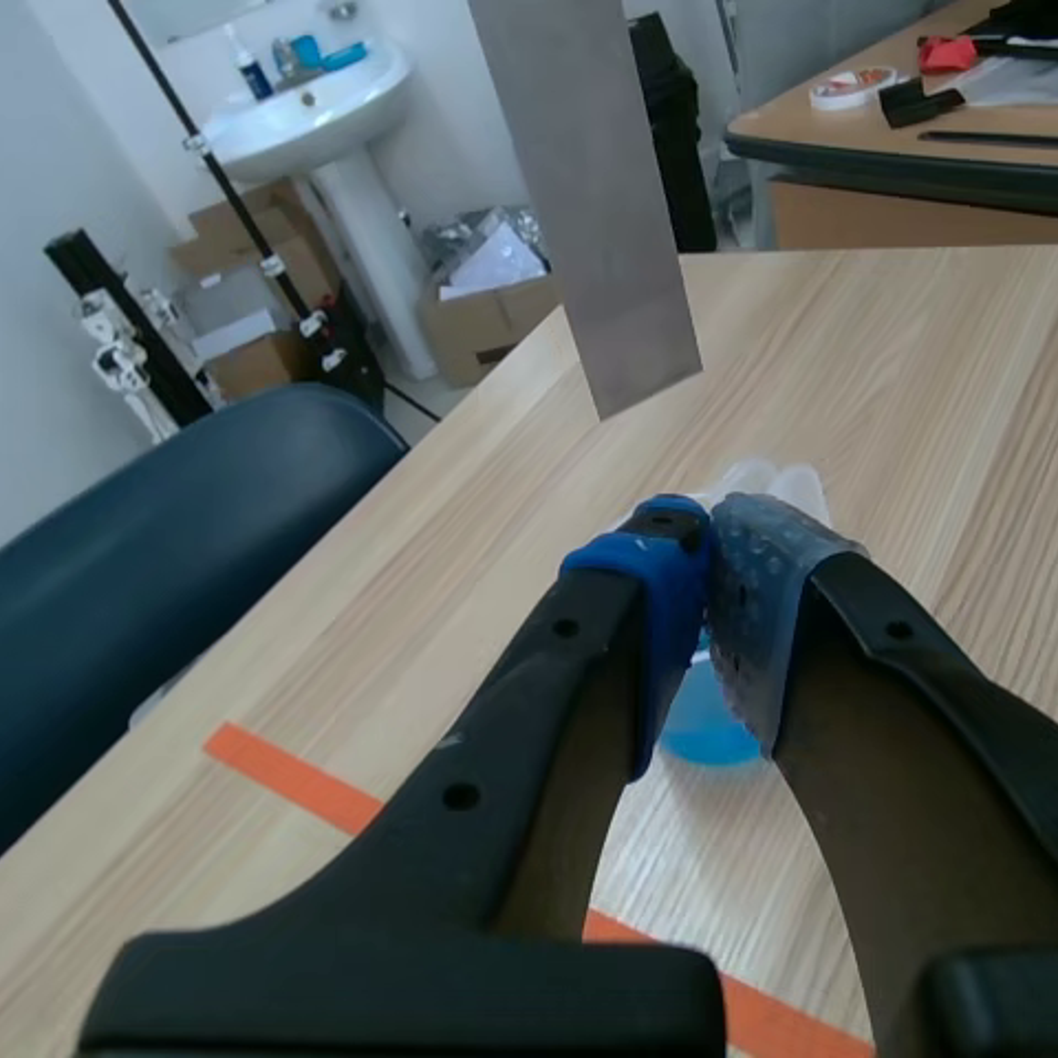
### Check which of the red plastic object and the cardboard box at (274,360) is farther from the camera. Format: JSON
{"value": "cardboard box"}

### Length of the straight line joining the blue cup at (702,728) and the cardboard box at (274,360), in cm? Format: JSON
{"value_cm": 205.6}

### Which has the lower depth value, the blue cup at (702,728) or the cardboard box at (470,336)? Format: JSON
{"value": "blue cup"}

